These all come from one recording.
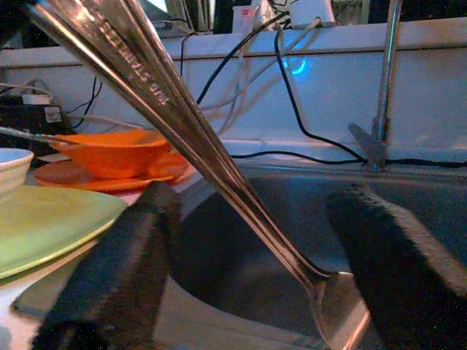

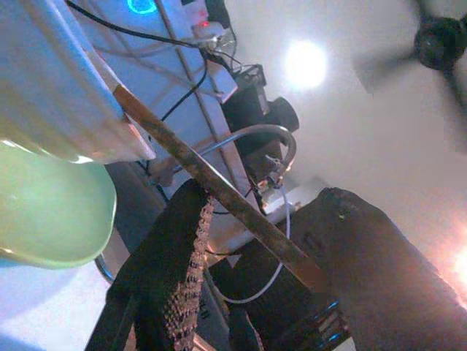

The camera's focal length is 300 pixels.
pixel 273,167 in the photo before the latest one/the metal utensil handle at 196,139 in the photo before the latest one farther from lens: pixel 273,167 in the photo before the latest one
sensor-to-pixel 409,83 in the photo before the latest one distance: 0.47 m
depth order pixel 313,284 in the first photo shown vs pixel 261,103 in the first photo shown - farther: pixel 261,103 in the first photo shown
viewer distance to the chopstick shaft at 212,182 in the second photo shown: 0.09 m
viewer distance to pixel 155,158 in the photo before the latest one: 0.44 m
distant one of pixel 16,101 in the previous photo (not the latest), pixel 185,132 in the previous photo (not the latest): pixel 16,101 in the previous photo (not the latest)
